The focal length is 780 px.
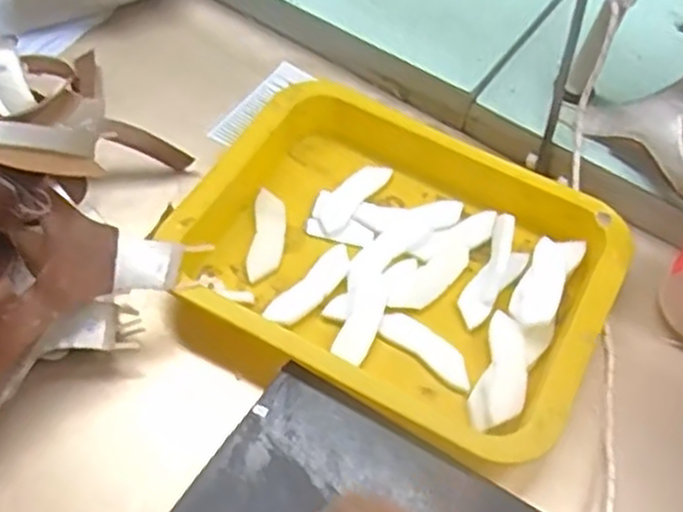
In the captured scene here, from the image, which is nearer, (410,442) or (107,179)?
(410,442)

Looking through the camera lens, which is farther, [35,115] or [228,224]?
[228,224]

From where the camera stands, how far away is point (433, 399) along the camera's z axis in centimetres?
45.5

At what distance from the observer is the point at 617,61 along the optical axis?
0.591 metres

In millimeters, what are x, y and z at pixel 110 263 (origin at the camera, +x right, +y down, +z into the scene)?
(-127, 4, 425)

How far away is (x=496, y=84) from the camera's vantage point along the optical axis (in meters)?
0.575

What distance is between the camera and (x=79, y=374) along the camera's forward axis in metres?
0.452

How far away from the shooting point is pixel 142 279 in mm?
435

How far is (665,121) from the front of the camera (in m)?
0.522

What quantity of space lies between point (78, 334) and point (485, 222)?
0.268 meters

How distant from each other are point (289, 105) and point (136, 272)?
17.0 centimetres

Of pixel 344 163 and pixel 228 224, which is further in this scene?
pixel 344 163

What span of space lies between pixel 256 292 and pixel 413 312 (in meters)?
0.099

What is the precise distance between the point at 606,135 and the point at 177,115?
0.306 m

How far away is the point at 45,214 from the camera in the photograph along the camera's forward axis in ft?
1.390

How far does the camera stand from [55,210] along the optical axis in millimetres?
425

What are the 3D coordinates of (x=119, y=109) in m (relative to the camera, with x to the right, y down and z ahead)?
(-0.162, -0.107, 0.564)

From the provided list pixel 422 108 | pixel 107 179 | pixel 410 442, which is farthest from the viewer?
pixel 422 108

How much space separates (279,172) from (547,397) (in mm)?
235

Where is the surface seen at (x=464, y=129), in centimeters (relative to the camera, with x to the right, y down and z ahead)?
(9.1, -9.4, 57.7)

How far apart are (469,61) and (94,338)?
0.333 metres

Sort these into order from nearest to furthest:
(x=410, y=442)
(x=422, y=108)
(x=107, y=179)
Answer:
(x=410, y=442) < (x=107, y=179) < (x=422, y=108)

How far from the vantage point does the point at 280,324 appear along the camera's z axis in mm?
471
